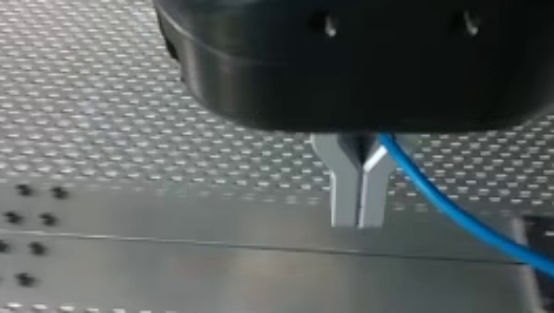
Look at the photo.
Quick one: depth of pixel (x=492, y=213)? Answer in mm.
Answer:
579 mm.
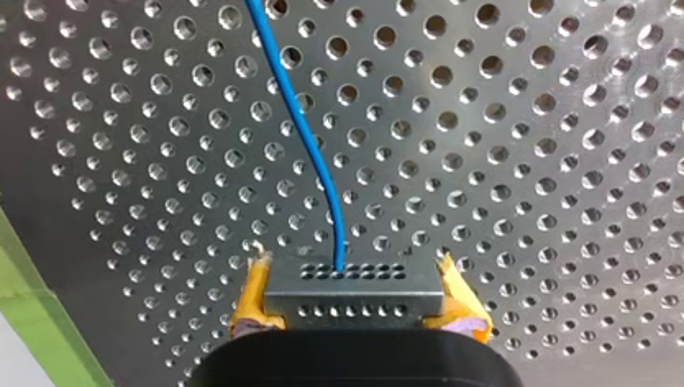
Quick one: depth of the small grey connector located at (x=353, y=291)? Answer in mm.
Answer:
110 mm.
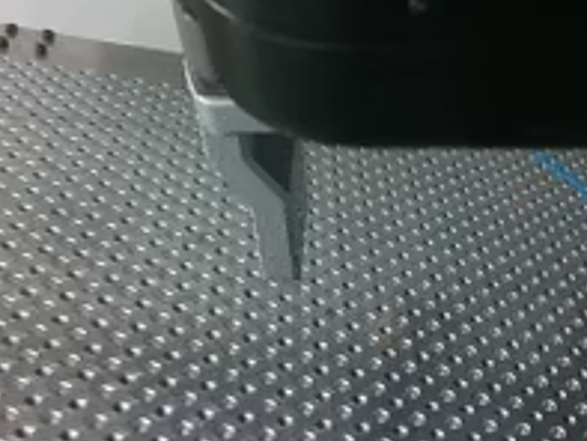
Quick one: depth of pixel (x=67, y=254)? Answer in mm.
Answer:
548 mm.
